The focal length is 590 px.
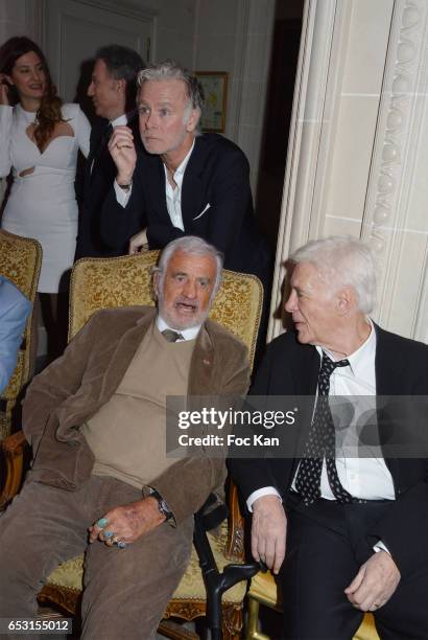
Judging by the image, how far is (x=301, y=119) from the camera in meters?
1.93

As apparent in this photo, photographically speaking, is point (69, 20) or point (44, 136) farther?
point (69, 20)

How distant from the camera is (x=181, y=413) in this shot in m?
1.87

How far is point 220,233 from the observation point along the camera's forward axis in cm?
212

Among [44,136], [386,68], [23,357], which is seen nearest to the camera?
[386,68]

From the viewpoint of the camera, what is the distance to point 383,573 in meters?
1.50

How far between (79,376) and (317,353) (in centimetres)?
77

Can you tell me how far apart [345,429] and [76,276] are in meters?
1.10

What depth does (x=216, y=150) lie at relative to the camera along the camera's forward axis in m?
2.17

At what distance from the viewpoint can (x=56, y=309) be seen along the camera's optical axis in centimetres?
336

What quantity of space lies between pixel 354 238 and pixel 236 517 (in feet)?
2.93

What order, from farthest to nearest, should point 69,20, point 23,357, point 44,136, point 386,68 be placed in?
1. point 69,20
2. point 44,136
3. point 23,357
4. point 386,68

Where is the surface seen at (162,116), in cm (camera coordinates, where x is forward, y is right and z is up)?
(202, -18, 69)

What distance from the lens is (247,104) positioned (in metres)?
4.63

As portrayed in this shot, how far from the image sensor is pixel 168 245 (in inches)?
76.9

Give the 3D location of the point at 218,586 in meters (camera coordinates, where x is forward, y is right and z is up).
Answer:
(1.55, 0.01, -0.70)

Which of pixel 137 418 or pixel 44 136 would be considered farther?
pixel 44 136

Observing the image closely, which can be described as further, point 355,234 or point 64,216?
point 64,216

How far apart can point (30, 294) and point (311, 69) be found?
1.44m

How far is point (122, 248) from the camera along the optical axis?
2441mm

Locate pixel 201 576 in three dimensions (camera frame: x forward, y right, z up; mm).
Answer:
(1672, -34, -725)

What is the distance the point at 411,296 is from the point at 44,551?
1350 mm

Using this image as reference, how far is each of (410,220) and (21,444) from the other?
1.42 m
